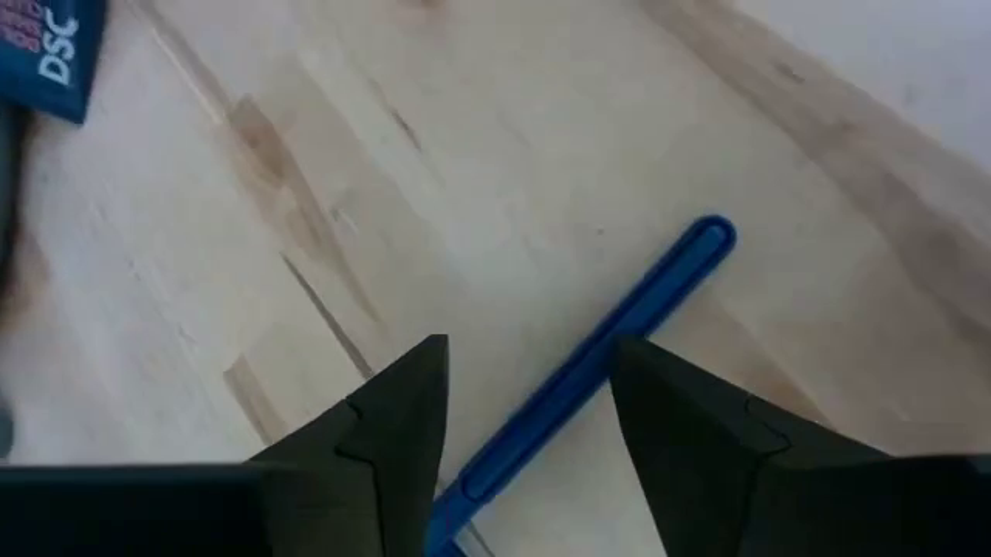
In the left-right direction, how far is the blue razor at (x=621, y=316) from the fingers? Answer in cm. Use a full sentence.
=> The TCP must translate sideways to align with the blue razor at (x=621, y=316), by 2.0 centimeters to the right.
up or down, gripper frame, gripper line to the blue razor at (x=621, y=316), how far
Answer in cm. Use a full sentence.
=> Looking through the wrist camera, the vertical separation between the gripper's forward line and the blue razor at (x=621, y=316) is 0.5 centimeters up.
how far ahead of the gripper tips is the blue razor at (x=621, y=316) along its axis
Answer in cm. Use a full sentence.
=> In the pointing direction, the distance still to close between the jaws and the blue razor at (x=621, y=316) is 1.2 centimeters.
